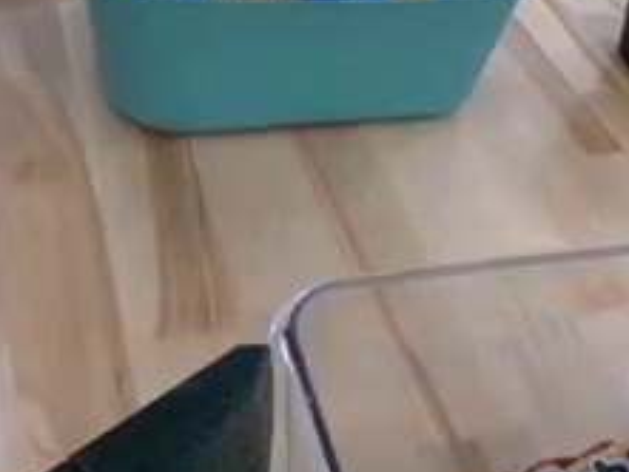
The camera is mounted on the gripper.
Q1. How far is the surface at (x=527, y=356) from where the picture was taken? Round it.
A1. ~0.36m

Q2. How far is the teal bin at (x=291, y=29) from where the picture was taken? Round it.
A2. ~0.39m

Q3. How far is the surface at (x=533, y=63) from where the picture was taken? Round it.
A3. ~0.51m

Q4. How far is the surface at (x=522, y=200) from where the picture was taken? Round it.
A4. ~0.42m

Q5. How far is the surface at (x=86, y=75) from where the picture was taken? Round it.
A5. ~0.45m

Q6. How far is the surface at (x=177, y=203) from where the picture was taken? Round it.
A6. ~0.39m

